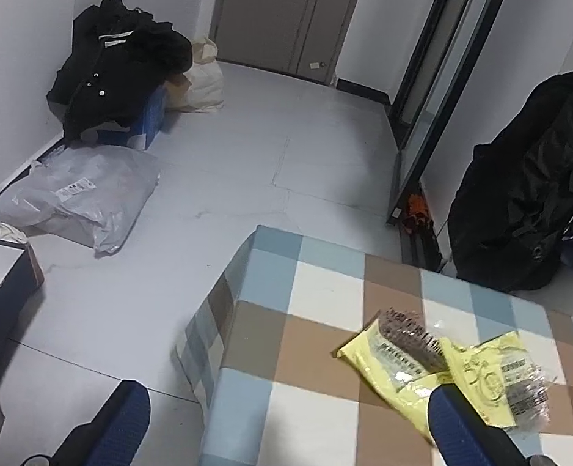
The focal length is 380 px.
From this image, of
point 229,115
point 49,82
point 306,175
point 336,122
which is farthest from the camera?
point 336,122

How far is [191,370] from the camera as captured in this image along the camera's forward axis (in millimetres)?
539

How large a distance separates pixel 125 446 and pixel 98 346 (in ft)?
2.18

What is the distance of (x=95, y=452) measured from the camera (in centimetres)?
6.6

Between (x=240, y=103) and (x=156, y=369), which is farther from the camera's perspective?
(x=240, y=103)

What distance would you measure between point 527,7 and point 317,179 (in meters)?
0.91

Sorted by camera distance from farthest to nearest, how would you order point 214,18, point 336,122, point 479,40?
point 214,18 → point 336,122 → point 479,40

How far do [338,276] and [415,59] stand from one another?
6.459 feet

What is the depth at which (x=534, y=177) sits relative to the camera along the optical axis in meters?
0.47

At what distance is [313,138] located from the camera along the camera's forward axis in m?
1.58

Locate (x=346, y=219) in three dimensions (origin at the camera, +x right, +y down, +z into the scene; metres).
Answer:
(0.187, -0.045, 1.167)

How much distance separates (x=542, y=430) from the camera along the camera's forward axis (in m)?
0.25

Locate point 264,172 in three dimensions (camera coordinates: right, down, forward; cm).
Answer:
(-7.3, -20.4, 126.4)

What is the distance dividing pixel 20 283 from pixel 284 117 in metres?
1.40

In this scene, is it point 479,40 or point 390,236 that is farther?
point 390,236

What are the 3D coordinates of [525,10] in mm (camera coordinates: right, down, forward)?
(647, -650, 755)

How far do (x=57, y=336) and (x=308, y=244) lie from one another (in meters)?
0.58

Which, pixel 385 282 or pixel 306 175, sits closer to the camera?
pixel 385 282

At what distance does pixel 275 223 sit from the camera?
1.06 meters

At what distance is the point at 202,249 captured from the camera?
2.998ft

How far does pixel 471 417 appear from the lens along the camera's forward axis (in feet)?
0.26

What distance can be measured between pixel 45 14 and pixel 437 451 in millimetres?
1199

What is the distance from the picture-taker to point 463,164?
1010 millimetres
